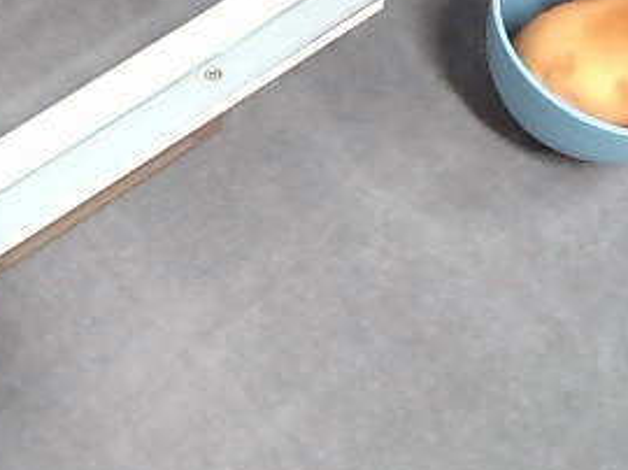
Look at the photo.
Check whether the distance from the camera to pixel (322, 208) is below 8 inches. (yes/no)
No
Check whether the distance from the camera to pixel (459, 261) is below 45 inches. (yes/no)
Yes
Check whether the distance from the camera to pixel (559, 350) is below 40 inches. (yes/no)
Yes
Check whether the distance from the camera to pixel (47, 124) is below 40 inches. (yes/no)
Yes
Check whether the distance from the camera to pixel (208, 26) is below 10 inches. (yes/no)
No
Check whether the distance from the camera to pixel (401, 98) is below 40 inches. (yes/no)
Yes
